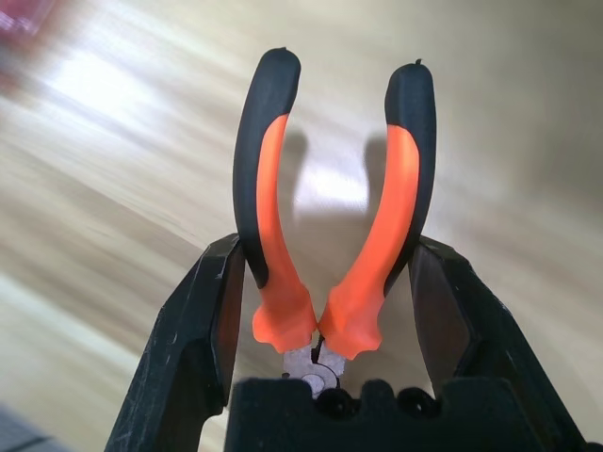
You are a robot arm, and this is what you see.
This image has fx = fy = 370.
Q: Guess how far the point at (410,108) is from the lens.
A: 4.0in.
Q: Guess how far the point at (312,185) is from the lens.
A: 6.4in.
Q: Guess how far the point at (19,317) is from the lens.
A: 7.0in.
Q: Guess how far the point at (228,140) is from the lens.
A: 6.7in.
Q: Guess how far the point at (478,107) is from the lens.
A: 6.2in.
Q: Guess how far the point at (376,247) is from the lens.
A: 4.5in.
